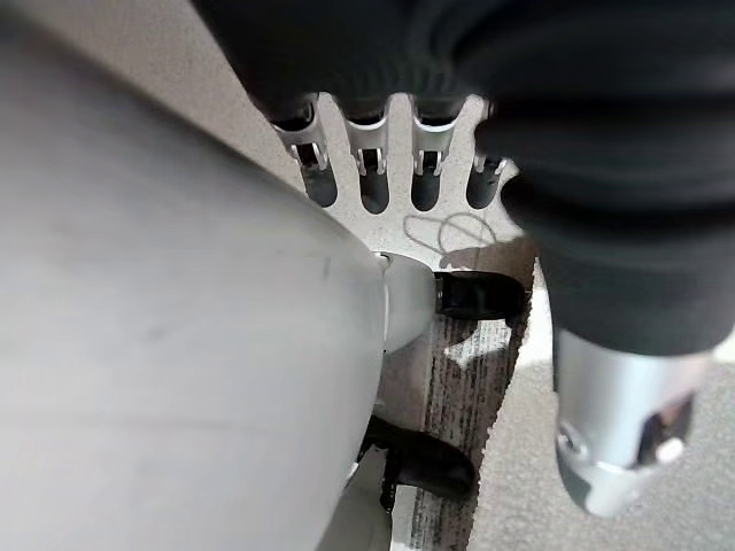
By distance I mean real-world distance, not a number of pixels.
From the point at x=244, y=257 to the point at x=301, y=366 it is four centimetres.
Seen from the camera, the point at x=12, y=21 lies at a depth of eight centimetres.
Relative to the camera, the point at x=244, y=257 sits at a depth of ten centimetres.
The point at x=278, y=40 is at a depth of seven centimetres.
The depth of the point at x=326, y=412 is twelve centimetres.
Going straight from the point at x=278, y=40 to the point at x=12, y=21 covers seven centimetres.
